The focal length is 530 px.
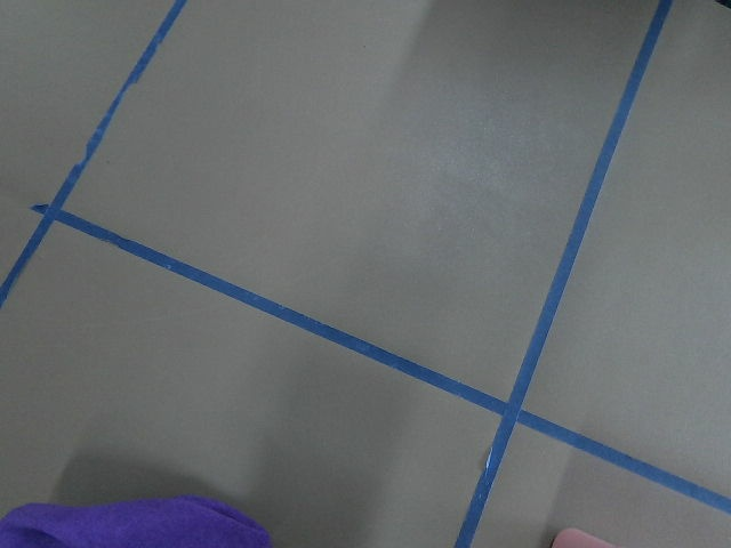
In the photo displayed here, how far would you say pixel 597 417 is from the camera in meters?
0.39

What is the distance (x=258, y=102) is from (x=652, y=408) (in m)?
0.39

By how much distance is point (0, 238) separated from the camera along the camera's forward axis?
16.84 inches

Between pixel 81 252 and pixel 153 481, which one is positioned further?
pixel 81 252

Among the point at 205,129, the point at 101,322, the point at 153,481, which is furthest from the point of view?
the point at 205,129

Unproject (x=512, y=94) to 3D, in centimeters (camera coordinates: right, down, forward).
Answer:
(12.3, -15.0, 44.6)

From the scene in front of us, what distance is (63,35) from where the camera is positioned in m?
0.47

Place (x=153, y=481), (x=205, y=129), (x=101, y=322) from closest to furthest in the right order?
(x=153, y=481) < (x=101, y=322) < (x=205, y=129)

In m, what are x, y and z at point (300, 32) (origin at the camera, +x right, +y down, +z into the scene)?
(-0.058, -0.211, 0.465)

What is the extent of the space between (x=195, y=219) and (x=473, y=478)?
0.29m

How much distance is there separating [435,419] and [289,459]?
110mm

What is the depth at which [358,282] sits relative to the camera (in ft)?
1.35

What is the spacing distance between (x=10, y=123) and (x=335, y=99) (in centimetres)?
27.9

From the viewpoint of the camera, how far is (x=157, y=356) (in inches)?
15.85

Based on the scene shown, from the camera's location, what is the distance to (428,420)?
387mm

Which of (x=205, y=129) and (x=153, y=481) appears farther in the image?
(x=205, y=129)

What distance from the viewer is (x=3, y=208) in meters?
0.43

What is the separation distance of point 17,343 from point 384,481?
300 mm

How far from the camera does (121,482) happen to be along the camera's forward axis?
38.3cm

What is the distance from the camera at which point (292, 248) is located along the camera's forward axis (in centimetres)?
42.0

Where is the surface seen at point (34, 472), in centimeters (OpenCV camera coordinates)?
(-24.4, 14.7, 38.6)

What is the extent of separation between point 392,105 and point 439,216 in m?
0.10

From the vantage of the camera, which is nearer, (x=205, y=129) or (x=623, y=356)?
(x=623, y=356)
